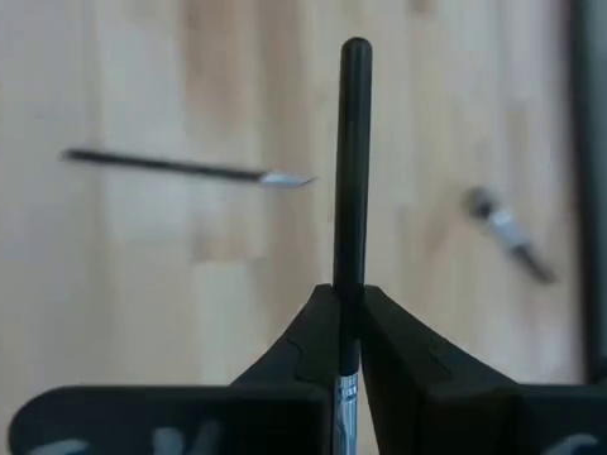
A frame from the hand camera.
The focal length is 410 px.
**Question:** Find out if the slim dark brush near 353,190 is farther than 24 centimeters from the camera
True or false?
**Answer:** false

**Question:** Which is farther away in this picture, the spot at pixel 374,118 or the spot at pixel 163,173?
**Answer:** the spot at pixel 374,118

**Question:** Compute the norm of the vector from the spot at pixel 223,51 to the slim dark brush near 353,190.
**Answer:** 18 centimeters

**Question:** i need the depth for the spot at pixel 159,212
**Answer:** 22 centimeters

